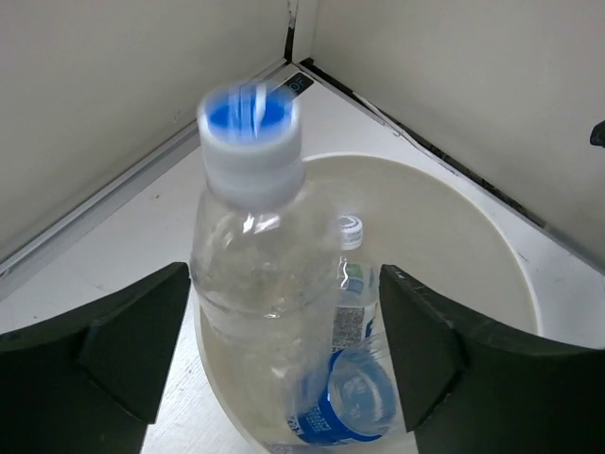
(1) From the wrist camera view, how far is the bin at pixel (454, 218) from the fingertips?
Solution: Approx. 159 mm
